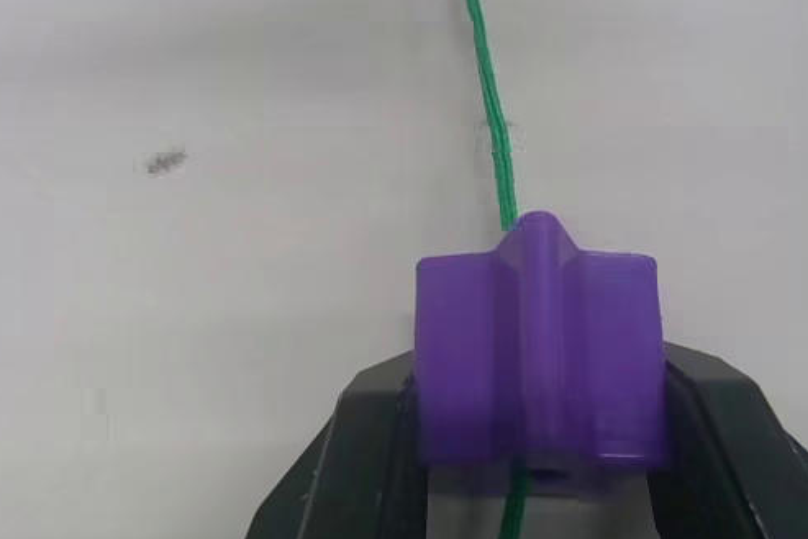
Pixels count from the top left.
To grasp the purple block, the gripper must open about 1.2 inches.
